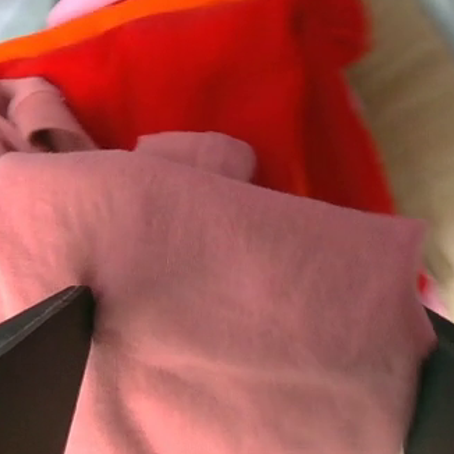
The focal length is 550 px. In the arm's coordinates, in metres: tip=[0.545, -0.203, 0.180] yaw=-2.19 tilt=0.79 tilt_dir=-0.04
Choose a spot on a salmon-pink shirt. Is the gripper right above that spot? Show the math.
Salmon-pink shirt: pixel (210, 311)
Where the gripper would land: (229, 306)
Offset right in the picture: about 0.006 m (measured parallel to the ground, though from here the point appears left of the landing spot)
Offset up in the picture: about 0.007 m
Picture right, in the arm's axes = (cos(yaw), sin(yaw)) = (cos(-2.19), sin(-2.19)) = (-0.580, -0.814)
Picture up, in the arm's axes = (-sin(yaw), cos(yaw)) = (0.814, -0.580)
Move = offset right * picture right + offset up * picture up = 0.006 * (-0.580, -0.814) + 0.007 * (0.814, -0.580) = (0.002, -0.009) m
Goal = tip + move = (0.545, -0.203) + (0.002, -0.009) = (0.547, -0.212) m
Distance to move = sqrt(0.002^2 + (-0.009)^2) = 0.009 m
Lined up (within 0.02 m)? 0.009 < 0.02, so yes
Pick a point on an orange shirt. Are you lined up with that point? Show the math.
Orange shirt: pixel (71, 32)
Where the gripper would land: (229, 306)
Offset right in the picture: about -0.120 m
Offset up in the picture: about 0.085 m
Picture right, in the arm's axes = (cos(yaw), sin(yaw)) = (cos(-2.19), sin(-2.19)) = (-0.580, -0.814)
Picture up, in the arm's axes = (-sin(yaw), cos(yaw)) = (0.814, -0.580)
Move = offset right * picture right + offset up * picture up = -0.120 * (-0.580, -0.814) + 0.085 * (0.814, -0.580) = (0.139, 0.048) m
Goal = tip + move = (0.545, -0.203) + (0.139, 0.048) = (0.684, -0.155) m
Distance to move = sqrt(0.139^2 + 0.048^2) = 0.147 m
Lined up (within 0.02 m)? 0.147 >= 0.02, so no
